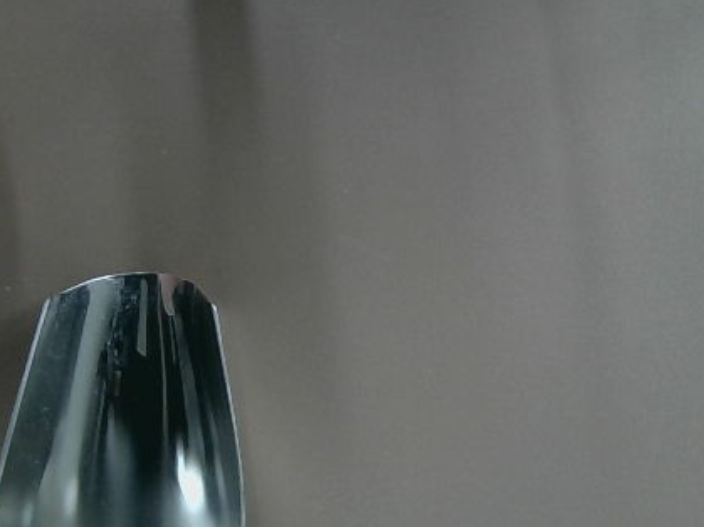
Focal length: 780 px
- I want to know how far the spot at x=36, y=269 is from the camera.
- Seen from the camera, the spot at x=36, y=269 lies at a depth of 33.7 cm.
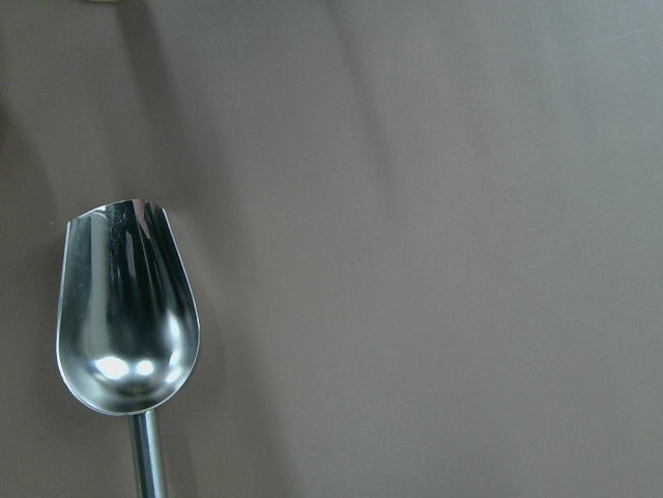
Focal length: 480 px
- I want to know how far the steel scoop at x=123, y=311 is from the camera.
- Seen from the camera, the steel scoop at x=123, y=311 lies at a depth of 33.4 cm.
